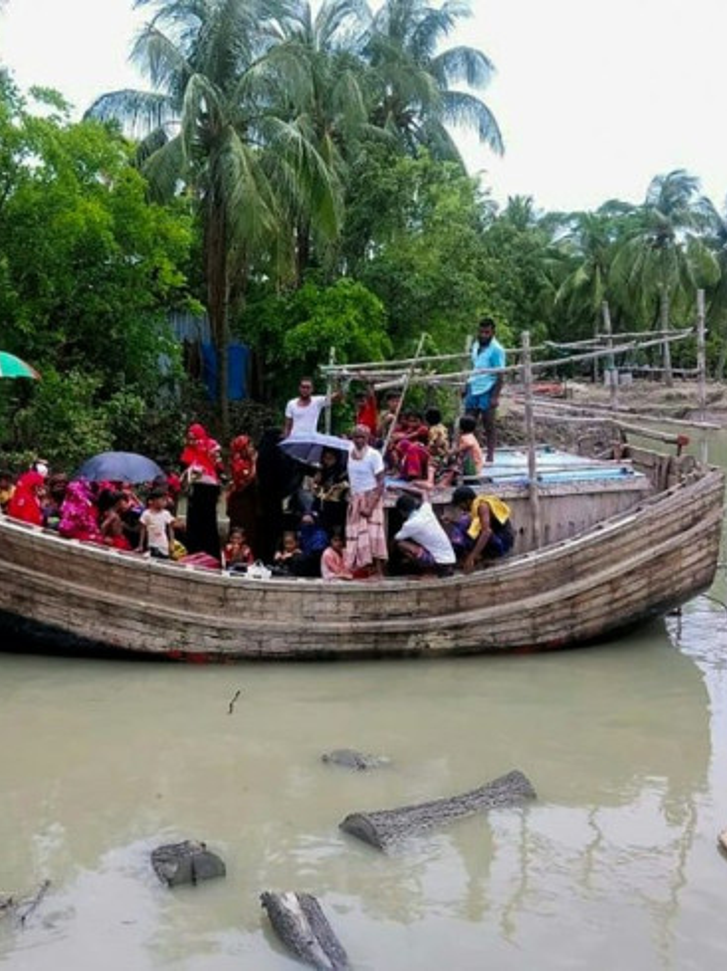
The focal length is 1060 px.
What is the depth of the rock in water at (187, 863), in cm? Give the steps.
Edges: (152, 870), (222, 858)
Physical size ~ 32.4 cm
Size in pixels = sqrt((222 - 152)**2 + (870 - 858)**2) = 71 px
Depth = focal length * physical size / size in pixels = 1060 * 32.4 / 71 = 483.7 cm
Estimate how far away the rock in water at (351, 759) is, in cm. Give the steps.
Edges: (323, 753), (388, 765)
Physical size ~ 38.6 cm
Size in pixels = sqrt((388 - 323)**2 + (765 - 753)**2) = 66 px
Depth = focal length * physical size / size in pixels = 1060 * 38.6 / 66 = 619.9 cm
